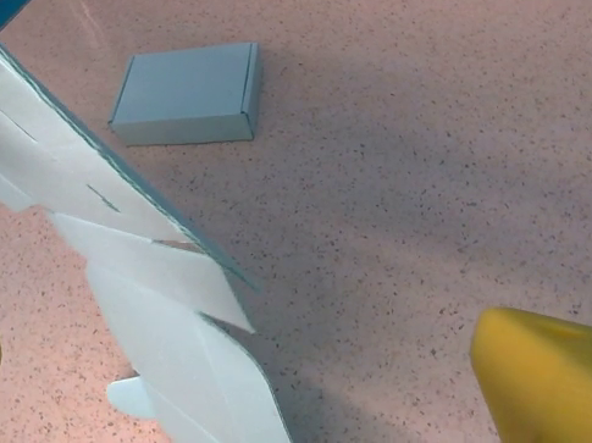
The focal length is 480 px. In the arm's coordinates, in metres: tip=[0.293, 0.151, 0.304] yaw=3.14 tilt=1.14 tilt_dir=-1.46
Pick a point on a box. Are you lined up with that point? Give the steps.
Box: at (193, 95)
Going straight down, the gripper lands: below the image
Offset right in the image: about -0.098 m
Offset up in the image: about 0.325 m
Image right, in the arm's axes = (cos(yaw), sin(yaw)) = (cos(3.14), sin(3.14)) = (-1.000, 0.002)
Image up, in the arm's axes = (-sin(yaw), cos(yaw)) = (-0.002, -1.000)
Move = offset right * image right + offset up * image up = -0.098 * (-1.000, 0.002) + 0.325 * (-0.002, -1.000) = (0.097, -0.325) m
Goal = tip + move = (0.293, 0.151) + (0.097, -0.325) = (0.390, -0.174) m
Distance to move = sqrt(0.097^2 + (-0.325)^2) = 0.339 m
Lined up (within 0.02 m)? 0.339 >= 0.02, so no
